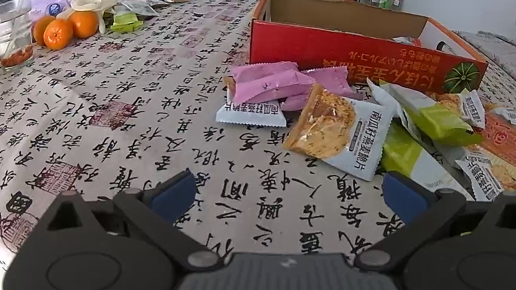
Question: Which direction, left or right as seen in the image, should the green packet at column 436, row 121 be nudged to get it farther from the oat-crisp packet at column 338, row 130?
Answer: right

Question: To tow the green packet at column 436, row 121 toward the nearer side edge of the picture, do you pull it left?
Answer: no

Question: If a divider is placed between the white packet at column 255, row 114 and the oat-crisp packet at column 338, row 130, on which side of it in the image does the white packet at column 255, row 114 end up, left or right?
Answer: left

